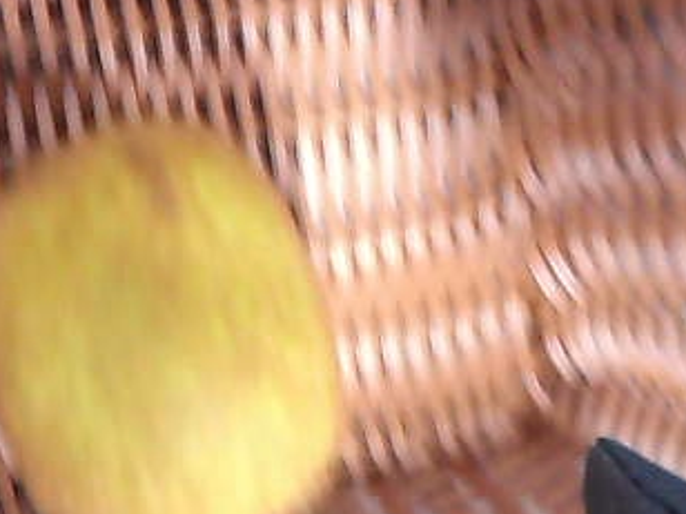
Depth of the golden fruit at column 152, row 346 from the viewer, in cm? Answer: 14.5 cm
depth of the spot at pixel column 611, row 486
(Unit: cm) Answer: 12.0 cm
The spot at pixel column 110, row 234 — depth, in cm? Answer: 14.1 cm
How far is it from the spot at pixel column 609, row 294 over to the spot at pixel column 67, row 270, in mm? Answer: 101 mm
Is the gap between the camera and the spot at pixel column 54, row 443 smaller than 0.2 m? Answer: Yes
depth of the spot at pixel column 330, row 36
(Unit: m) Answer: 0.190 m
